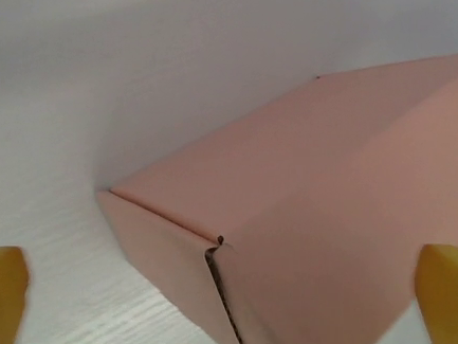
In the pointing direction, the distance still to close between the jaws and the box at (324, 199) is 0.020 meters.
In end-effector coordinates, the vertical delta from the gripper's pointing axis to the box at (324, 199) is 0.004 meters up.
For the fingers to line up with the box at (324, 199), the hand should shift 0.029 meters to the right.
